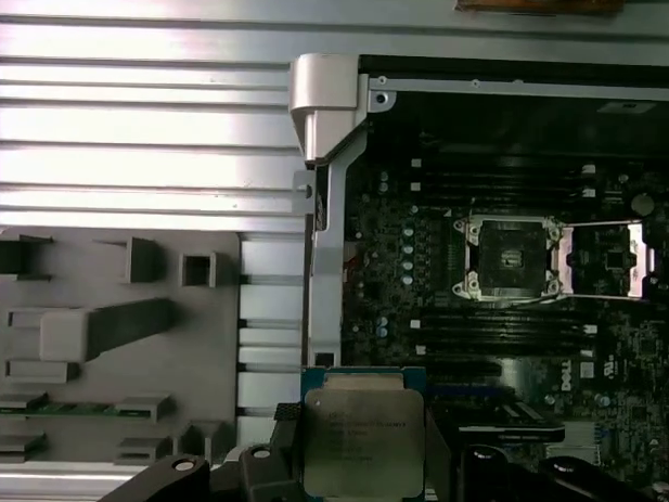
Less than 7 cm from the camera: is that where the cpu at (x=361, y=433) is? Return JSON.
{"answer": false}

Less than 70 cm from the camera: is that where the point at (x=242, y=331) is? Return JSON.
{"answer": true}

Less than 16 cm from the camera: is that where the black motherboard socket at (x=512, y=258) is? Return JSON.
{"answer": false}

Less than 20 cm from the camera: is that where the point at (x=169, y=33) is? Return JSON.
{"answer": false}

